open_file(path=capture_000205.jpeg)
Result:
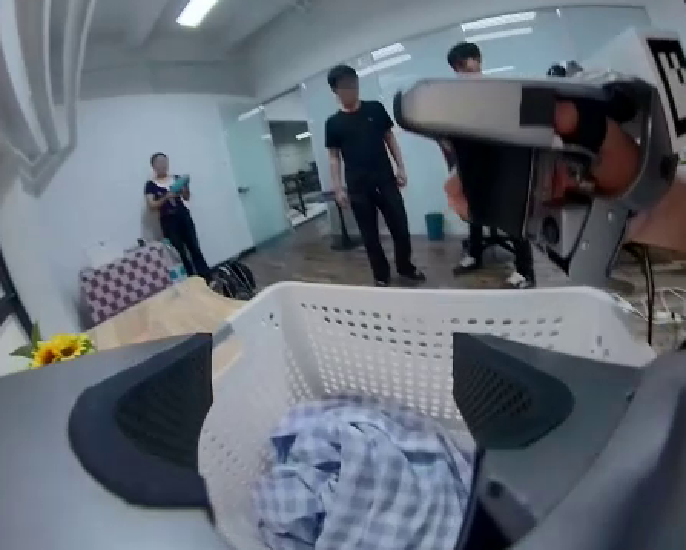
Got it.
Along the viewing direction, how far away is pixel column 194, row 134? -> Around 2.31 metres.
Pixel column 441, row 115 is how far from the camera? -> Roughly 0.10 metres.
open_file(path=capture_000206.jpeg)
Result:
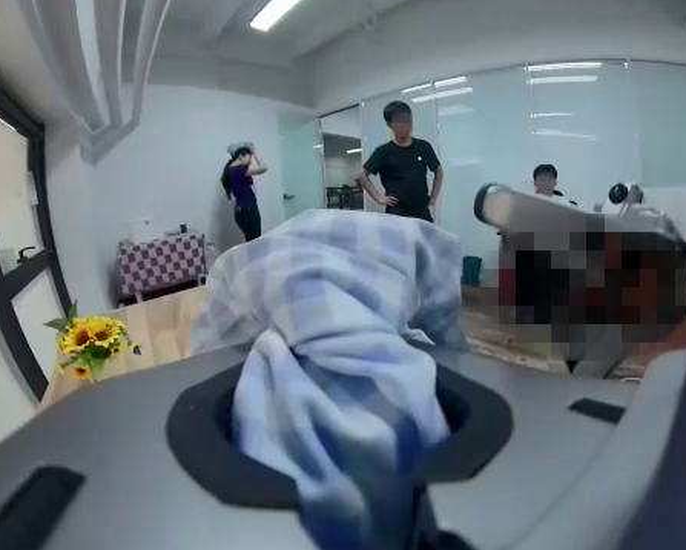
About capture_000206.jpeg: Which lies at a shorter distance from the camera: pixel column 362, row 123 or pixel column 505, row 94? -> Pixel column 505, row 94 is closer.
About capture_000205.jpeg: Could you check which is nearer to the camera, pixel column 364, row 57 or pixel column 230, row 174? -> Pixel column 364, row 57, I think.
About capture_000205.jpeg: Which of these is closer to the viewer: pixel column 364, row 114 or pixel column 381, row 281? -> Pixel column 364, row 114.
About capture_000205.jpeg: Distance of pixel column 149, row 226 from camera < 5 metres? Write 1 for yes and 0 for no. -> 1
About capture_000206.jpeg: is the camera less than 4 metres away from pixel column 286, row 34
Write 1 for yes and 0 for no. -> 1
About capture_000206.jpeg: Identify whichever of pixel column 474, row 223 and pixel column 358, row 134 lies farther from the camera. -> My answer is pixel column 358, row 134.
